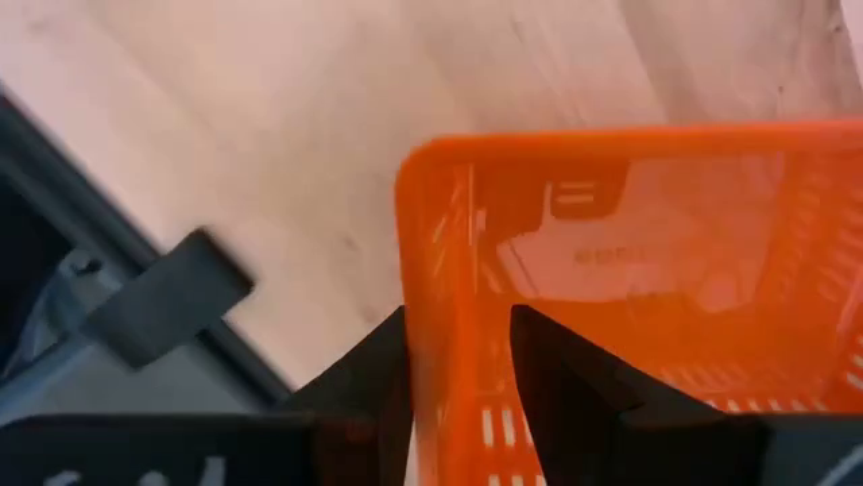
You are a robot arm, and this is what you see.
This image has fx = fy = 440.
Q1. What's the forward offset of the loose orange basket located at (634, 270) from the fingertips along the tool axis?
A1. 2.5 centimetres ahead.

Q2. I need to center on the loose orange basket located at (634, 270). Shift left or right?
A2. For the loose orange basket located at (634, 270), it's right.

Q3. How far above or below the gripper's pointing line does the loose orange basket located at (634, 270) sit in the in-hand camera?
A3. That's 0.2 centimetres up, gripper frame.

